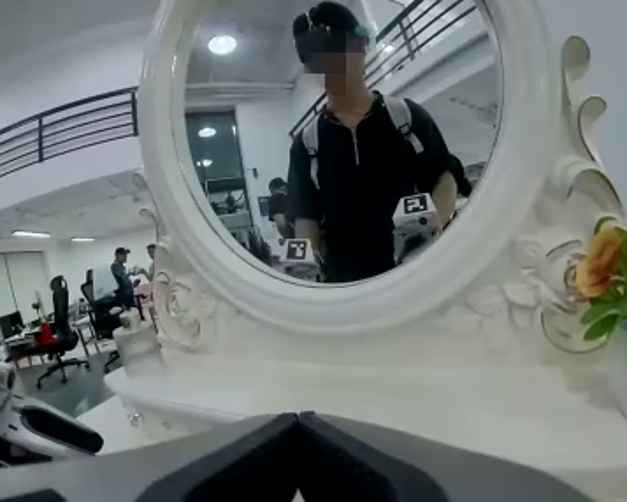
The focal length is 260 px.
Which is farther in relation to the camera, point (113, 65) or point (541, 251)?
point (113, 65)

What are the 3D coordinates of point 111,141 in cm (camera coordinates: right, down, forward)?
(-274.3, -160.4, 303.3)

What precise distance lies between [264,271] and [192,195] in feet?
0.555

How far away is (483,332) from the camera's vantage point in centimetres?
23.8

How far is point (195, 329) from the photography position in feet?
1.263

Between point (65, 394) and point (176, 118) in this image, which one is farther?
point (65, 394)

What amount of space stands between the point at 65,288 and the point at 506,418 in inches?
144.75

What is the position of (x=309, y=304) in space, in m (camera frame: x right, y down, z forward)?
(-0.004, 0.061, 0.298)

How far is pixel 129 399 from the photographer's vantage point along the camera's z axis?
29.0 centimetres

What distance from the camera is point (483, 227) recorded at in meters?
0.222

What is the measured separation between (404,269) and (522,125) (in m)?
0.177

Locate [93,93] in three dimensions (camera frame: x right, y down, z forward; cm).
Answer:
(-306.1, -236.6, 288.4)

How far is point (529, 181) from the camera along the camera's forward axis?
20.2 centimetres

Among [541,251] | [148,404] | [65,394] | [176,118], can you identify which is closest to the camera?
[541,251]

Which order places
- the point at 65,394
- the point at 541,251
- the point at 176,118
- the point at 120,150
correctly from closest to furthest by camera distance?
the point at 541,251 < the point at 176,118 < the point at 65,394 < the point at 120,150

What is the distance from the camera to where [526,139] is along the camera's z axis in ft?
0.656

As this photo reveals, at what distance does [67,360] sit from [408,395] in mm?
3898

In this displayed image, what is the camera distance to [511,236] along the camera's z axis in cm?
21.3

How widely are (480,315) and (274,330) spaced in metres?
0.242

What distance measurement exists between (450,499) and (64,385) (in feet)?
11.514

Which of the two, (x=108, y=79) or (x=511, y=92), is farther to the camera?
(x=108, y=79)

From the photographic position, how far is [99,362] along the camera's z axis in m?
2.502

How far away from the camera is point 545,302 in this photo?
0.207 meters
